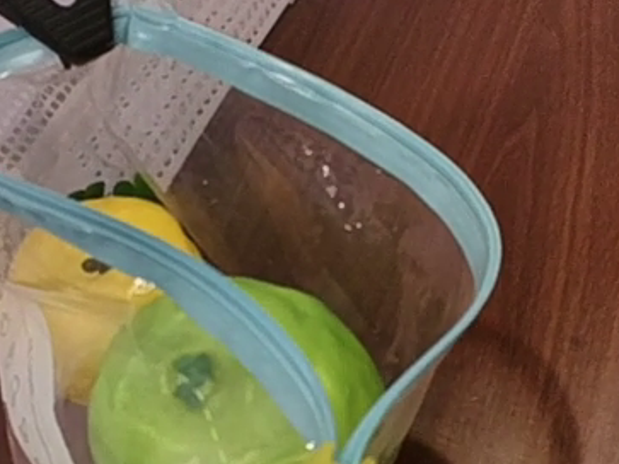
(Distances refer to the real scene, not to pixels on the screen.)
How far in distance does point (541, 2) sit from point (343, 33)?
13.6 cm

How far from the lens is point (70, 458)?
5.68 inches

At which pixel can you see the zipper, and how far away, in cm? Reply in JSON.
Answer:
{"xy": [202, 301], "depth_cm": 11.0}

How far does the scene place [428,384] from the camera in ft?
0.675

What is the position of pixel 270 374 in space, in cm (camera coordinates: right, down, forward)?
(-0.7, 2.8, 10.9)

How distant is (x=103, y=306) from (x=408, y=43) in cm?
26.4

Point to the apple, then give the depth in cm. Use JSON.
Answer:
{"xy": [202, 425], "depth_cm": 12.1}

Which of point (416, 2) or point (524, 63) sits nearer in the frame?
point (524, 63)

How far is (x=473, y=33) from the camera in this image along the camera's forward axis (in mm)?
316

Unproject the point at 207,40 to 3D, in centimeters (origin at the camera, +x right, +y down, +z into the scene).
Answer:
(-2.8, -5.4, 15.3)

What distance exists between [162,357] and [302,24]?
0.341m

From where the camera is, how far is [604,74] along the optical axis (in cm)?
25.2

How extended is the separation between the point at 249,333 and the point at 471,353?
0.123 m

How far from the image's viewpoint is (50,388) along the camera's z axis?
148 millimetres

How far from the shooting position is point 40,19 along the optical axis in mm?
138

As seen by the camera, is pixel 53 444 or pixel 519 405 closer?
pixel 53 444

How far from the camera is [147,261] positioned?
11.0 cm

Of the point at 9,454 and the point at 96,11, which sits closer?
the point at 96,11

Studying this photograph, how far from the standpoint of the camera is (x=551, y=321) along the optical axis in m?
0.197
